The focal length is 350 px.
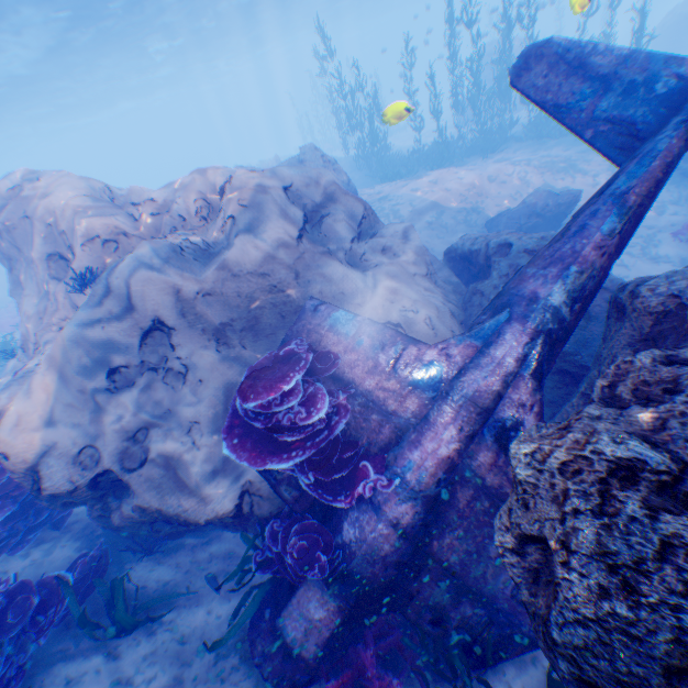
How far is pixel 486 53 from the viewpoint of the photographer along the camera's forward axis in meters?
26.0

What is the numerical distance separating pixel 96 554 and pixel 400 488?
17.6 ft

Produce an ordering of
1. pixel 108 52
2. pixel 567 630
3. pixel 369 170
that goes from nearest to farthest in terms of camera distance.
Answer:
pixel 567 630, pixel 369 170, pixel 108 52

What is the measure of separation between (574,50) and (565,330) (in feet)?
14.9

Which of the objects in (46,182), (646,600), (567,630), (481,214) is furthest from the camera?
(481,214)

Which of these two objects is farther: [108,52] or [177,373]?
[108,52]

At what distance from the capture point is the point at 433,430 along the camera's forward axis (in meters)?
4.03

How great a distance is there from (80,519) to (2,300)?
80.7 ft

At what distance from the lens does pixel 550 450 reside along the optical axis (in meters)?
2.55

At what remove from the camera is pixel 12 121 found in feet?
121

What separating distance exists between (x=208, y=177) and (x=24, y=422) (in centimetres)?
554

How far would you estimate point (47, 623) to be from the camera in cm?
477

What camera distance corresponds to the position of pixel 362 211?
7.13 meters

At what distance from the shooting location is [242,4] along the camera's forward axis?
2789 cm

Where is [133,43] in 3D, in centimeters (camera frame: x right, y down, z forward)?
(-1640, -2343, 2748)

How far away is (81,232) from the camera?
7.59 metres

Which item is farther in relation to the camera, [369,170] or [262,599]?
[369,170]

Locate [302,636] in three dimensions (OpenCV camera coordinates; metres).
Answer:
(-0.45, 3.22, 3.87)

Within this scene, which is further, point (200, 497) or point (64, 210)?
point (64, 210)

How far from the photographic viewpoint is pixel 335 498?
407cm

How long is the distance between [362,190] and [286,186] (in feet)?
37.0

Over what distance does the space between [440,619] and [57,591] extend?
533 centimetres

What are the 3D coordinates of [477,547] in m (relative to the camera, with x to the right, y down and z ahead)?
(1.51, 2.30, 3.96)
